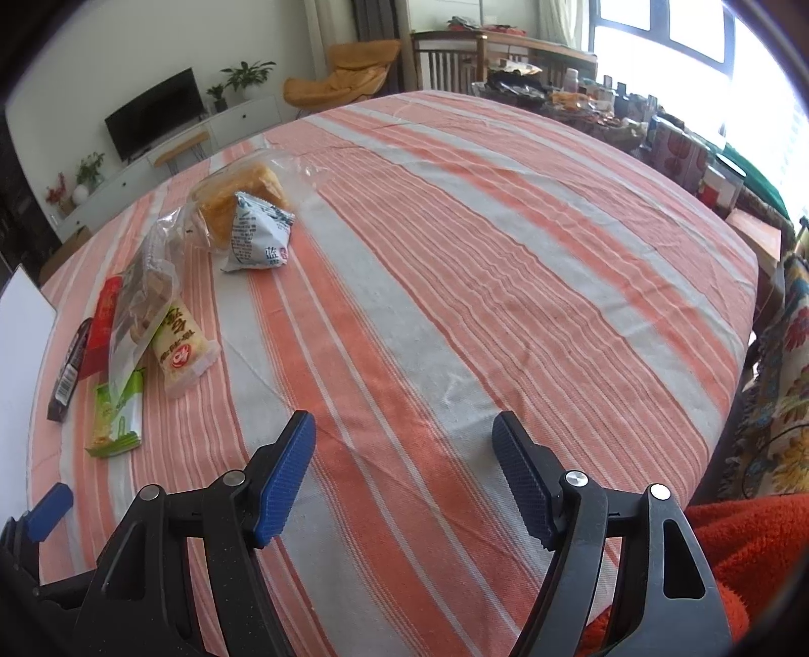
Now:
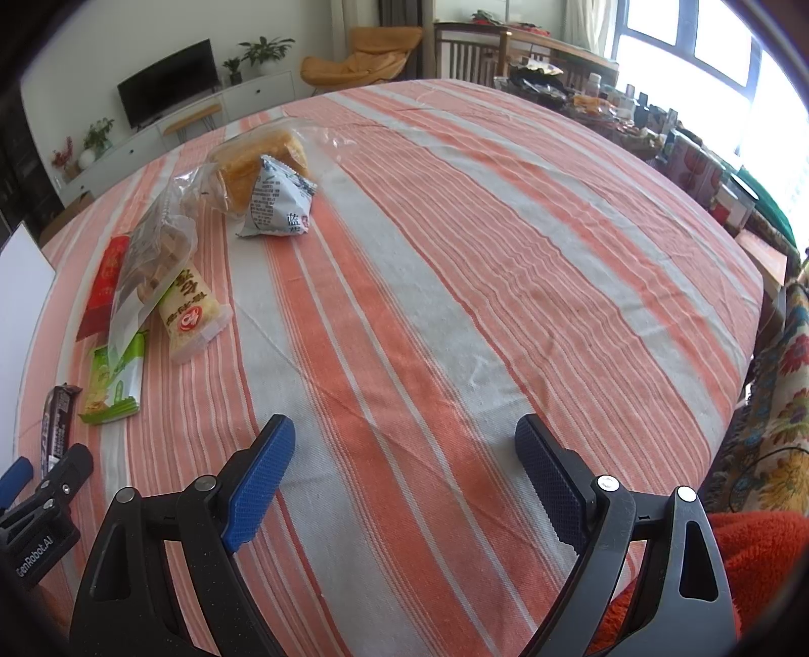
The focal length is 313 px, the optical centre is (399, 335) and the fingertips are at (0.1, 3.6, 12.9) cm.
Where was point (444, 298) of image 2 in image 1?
[417, 318]
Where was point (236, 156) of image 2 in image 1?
[216, 193]
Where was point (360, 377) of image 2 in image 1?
[339, 402]
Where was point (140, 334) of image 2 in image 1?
[137, 371]
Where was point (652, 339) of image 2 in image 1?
[637, 338]
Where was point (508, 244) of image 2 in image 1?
[483, 257]
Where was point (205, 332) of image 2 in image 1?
[195, 368]
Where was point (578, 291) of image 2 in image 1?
[555, 297]
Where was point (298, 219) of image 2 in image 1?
[276, 252]
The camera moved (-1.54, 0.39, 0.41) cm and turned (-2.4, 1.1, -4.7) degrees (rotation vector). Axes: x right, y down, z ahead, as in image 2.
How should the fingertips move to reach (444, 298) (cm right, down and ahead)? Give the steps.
Match in image 1: (417, 318)
Lens distortion: small
With the camera's turn undone = (417, 318) rotated by (2.4, -1.1, 4.7) degrees = (413, 306)
Shift in x = 413 - 444 = -31 px
Pixels from centre = 413 - 399 = 14 px
Depth = (focal length · move right - pixels from centre · move ahead) / shift = (313 · (-1.54) - 14 · 0.41) / (-31) = (-482.02 - 5.74) / (-31) = -487.76 / (-31) = 15.7 cm
Right of the camera = (x - centre x) · depth / focal length = (444 - 399) · 15.7 / 313 = 2.3 cm
Down from the camera = (y - centre y) · depth / focal length = (298 - 335) · 15.7 / 313 = -1.9 cm
From the fingertips = (right, down, depth) - fingertips = (2.3, -1.9, 15.7) - (0.1, 3.6, 12.9) = (2.2, -5.5, 2.8) cm
If I closed now, would that point be between the fingertips? no
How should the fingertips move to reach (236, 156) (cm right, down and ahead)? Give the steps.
Match in image 1: (216, 193)
Lens distortion: too large to triangulate
Depth ≈ 18.0 cm
Right of the camera ≈ -12.0 cm
Down from the camera ≈ -13.1 cm
From the fingertips = (right, down, depth) - fingertips = (-12.0, -13.1, 18.0) - (0.1, 3.6, 12.9) = (-12.1, -16.7, 5.1) cm
If I closed now, would that point be between the fingertips? no
